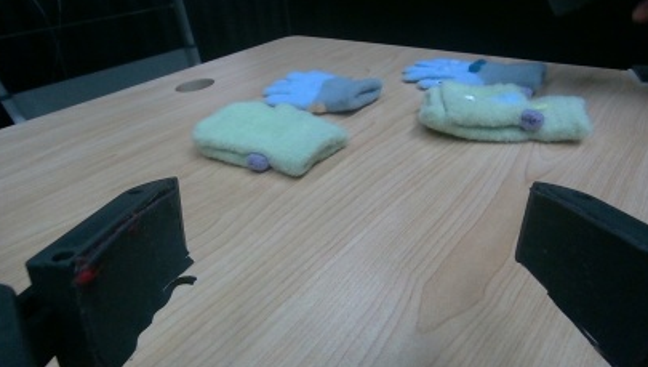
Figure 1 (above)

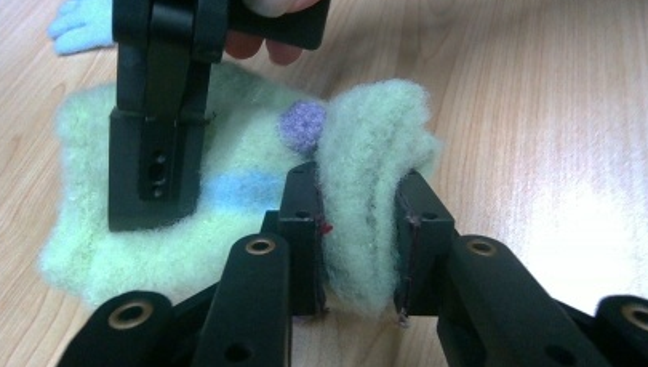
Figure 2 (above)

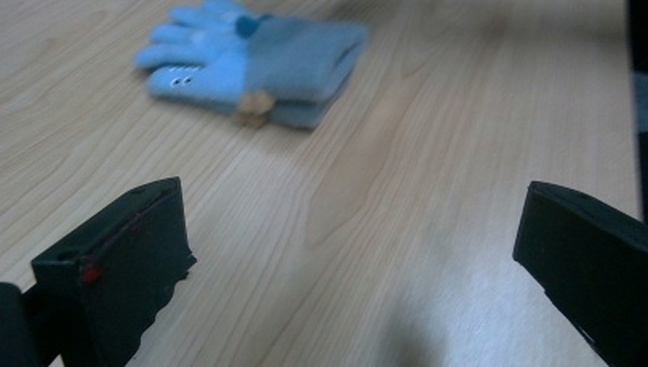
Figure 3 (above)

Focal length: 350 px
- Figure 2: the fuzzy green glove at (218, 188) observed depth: 10 centimeters
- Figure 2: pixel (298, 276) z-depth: 8 centimeters
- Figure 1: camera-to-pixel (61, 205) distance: 24 centimeters
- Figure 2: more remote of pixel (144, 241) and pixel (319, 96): Pixel (319, 96)
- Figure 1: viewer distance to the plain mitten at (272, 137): 26 centimeters
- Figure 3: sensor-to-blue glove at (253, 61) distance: 18 centimeters
